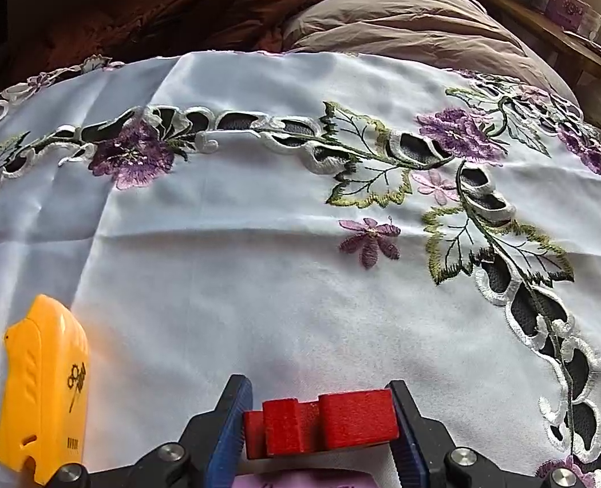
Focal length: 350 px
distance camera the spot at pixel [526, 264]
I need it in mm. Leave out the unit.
156
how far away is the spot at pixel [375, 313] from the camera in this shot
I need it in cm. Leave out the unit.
13.7
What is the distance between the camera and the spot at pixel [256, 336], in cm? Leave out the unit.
12.8
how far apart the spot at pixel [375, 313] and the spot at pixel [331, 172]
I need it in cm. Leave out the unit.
8.2
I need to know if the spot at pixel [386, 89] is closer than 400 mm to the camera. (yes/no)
yes
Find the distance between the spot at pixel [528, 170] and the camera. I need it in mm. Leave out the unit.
204
